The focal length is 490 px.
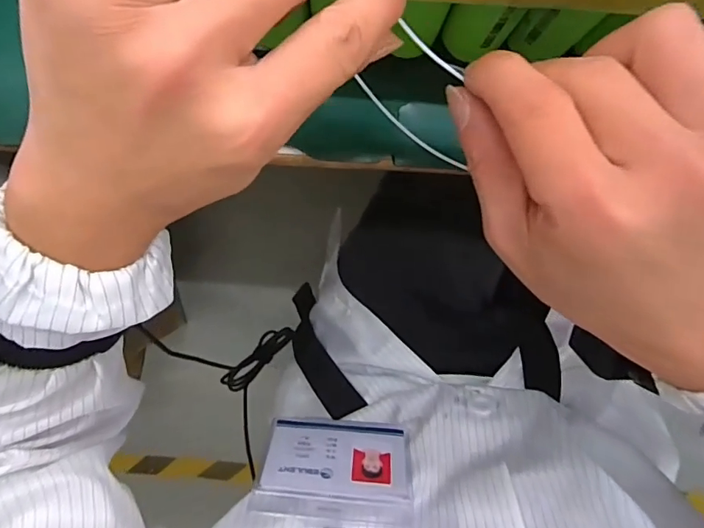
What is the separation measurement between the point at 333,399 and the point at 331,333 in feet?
0.203

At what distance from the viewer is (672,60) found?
0.153m

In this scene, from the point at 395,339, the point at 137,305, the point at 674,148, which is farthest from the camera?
the point at 395,339

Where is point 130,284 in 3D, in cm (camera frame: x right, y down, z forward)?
(-9.0, 0.9, 19.4)

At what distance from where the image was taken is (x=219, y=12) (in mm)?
124

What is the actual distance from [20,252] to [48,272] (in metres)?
0.012

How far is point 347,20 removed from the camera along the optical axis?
0.481 ft

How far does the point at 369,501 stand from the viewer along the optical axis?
0.974 ft

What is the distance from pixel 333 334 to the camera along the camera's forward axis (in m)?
0.452

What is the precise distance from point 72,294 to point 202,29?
0.117m

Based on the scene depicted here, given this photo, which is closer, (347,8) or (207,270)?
(347,8)

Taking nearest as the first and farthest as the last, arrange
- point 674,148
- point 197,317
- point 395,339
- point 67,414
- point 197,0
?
point 197,0 → point 674,148 → point 67,414 → point 395,339 → point 197,317

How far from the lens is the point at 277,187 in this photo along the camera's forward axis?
109.6cm

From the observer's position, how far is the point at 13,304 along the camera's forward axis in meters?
0.181

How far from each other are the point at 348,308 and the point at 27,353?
264mm

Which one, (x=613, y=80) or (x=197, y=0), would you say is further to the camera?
(x=613, y=80)

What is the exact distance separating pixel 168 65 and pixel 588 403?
1.384ft

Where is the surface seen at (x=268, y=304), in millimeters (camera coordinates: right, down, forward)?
(-197, 95, 1125)

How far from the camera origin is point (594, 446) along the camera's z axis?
1.168 ft

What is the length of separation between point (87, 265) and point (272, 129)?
0.335 ft

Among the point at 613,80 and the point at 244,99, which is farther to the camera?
the point at 613,80

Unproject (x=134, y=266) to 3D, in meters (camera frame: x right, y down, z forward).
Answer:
(-0.089, 0.001, 0.195)

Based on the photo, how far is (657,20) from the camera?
15.2 cm
